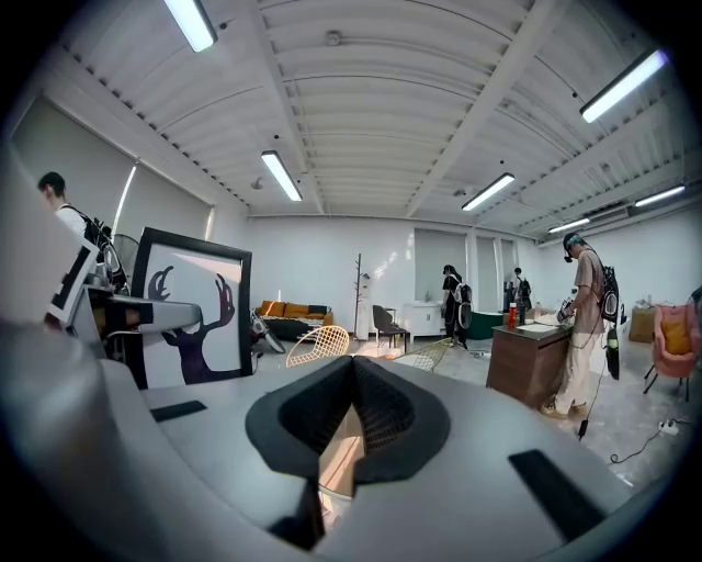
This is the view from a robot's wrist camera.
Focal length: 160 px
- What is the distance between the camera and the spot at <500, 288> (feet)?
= 11.6
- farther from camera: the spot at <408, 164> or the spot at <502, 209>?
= spot at <502, 209>
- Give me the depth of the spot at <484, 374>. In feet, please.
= 5.2
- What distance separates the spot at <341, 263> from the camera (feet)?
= 12.0
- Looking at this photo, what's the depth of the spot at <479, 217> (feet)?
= 11.0
